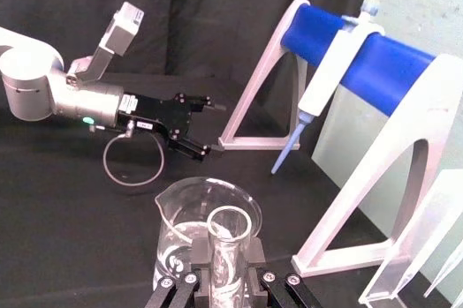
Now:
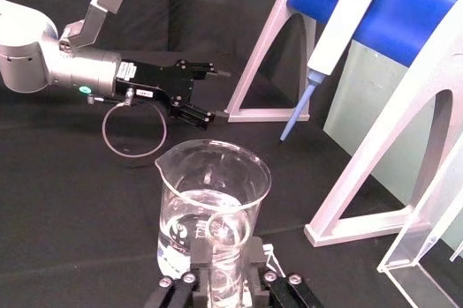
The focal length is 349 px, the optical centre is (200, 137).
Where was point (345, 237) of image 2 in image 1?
[330, 269]
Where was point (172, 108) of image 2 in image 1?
[170, 141]
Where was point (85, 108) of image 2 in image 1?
[85, 134]
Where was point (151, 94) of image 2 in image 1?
[151, 127]
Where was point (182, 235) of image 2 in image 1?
[178, 269]
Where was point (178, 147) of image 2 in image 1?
[176, 185]
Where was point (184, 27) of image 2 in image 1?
[182, 53]
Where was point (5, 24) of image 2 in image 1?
[16, 58]
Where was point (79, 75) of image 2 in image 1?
[84, 107]
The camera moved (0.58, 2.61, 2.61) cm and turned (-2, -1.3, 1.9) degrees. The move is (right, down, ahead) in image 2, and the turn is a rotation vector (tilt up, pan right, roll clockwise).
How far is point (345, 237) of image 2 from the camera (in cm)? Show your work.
In image 1: (330, 269)
Lens distortion: small
Without the rotation = (330, 269) rotated by (2, 1.3, -1.9) degrees = (342, 252)
Shift in y = 252 - 237 = 15 px
Pixels from centre = 252 - 137 = 115 px
Depth = (focal length * move down - pixels from centre * move ahead) / shift = (349 * 2.61 - 115 * 2.61) / 15 = (910.89 - 300.15) / 15 = 610.74 / 15 = 40.7 cm
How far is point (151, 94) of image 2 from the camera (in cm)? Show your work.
In image 1: (151, 127)
Lens distortion: small
Without the rotation = (151, 127) rotated by (2, 1.3, -1.9) degrees = (158, 116)
Shift in y = 116 - 94 = 22 px
Pixels from centre = 116 - 137 = -21 px
Depth = (focal length * move down - pixels from centre * move ahead) / shift = (349 * 2.61 - (-21) * 2.61) / 22 = (910.89 - (-54.81)) / 22 = 965.7 / 22 = 43.9 cm
